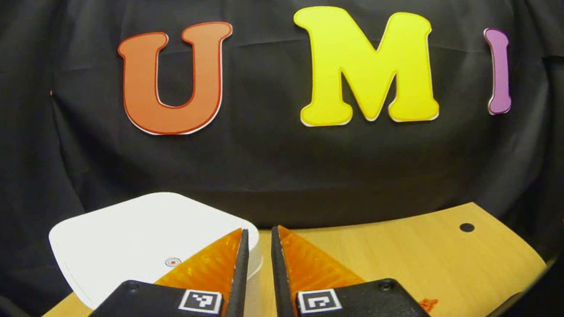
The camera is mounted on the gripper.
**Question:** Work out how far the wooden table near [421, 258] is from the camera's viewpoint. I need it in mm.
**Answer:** 425 millimetres

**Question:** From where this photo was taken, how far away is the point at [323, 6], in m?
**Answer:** 0.402 metres

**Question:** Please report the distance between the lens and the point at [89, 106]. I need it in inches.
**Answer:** 17.1 inches

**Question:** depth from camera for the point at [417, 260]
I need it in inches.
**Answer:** 16.6 inches

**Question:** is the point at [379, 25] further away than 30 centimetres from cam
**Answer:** Yes

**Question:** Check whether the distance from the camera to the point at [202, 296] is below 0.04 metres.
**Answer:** No

